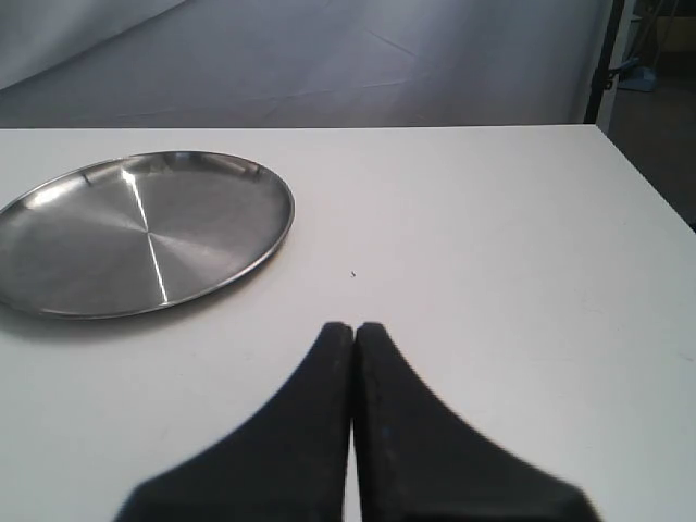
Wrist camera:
Which is closest to the camera between point (525, 310) and the plate at (140, 233)? Reply in plain English.
=> Point (525, 310) sits closer.
What distance is the dark post at (603, 61) from the camera at? Reply in plain English.
=> 86.7 centimetres from the camera.
Camera distance of point (511, 94)? Reply in plain English.
=> Maybe 93.1 centimetres.
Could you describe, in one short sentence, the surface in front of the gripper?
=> It is a plain, white, flat tabletop with a few small marks.
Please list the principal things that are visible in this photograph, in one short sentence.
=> A round metal tray, a white tabletop, a grey sheet-like backdrop and the dark fingers of a gripper are visible.
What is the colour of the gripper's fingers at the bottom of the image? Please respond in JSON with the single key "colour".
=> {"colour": "black"}
What depth would a depth sensor at the camera report for point (417, 21)? Reply in plain English.
=> The depth is 87.4 centimetres.
